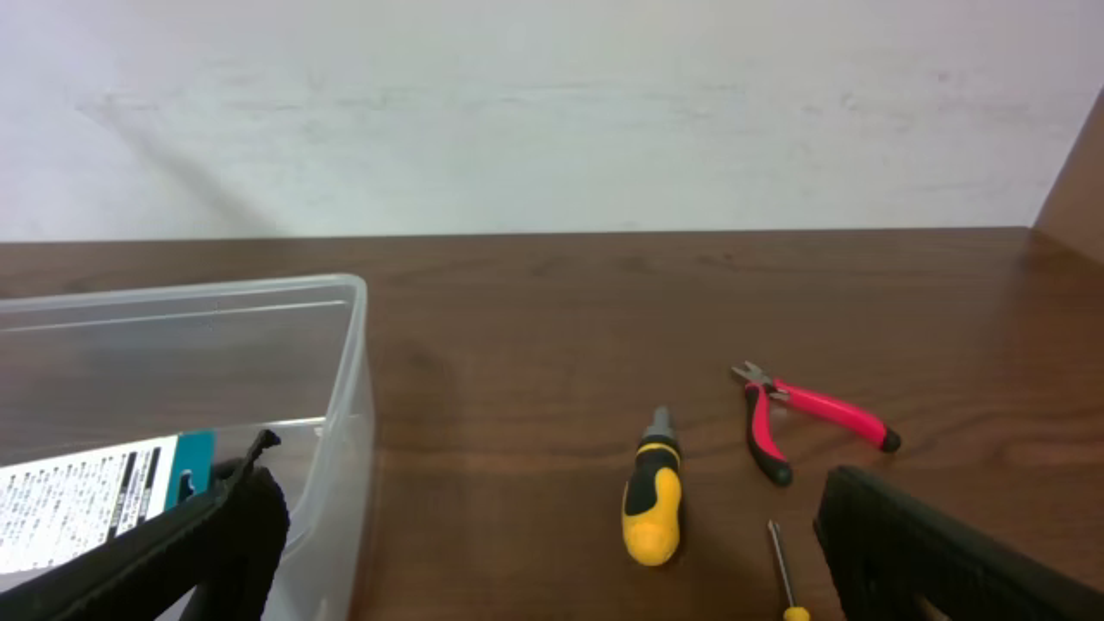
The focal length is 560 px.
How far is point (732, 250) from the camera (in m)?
0.573
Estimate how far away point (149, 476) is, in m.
0.270
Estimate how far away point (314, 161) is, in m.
0.565
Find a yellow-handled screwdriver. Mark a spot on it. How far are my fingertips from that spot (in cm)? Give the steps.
Where the fingertips would meet: at (545, 513), depth: about 9.5 cm
Yellow-handled screwdriver: at (652, 489), depth: about 27.3 cm
Forward = object depth - fingertip depth = 27.3 - 9.5 = 17.8 cm
Right of the fingertips: about 5.2 cm
Down from the fingertips: about 5.4 cm
Straight-line distance = sqrt(forward^2 + right^2 + down^2) = sqrt(17.8^2 + 5.2^2 + 5.4^2) = 19.3 cm
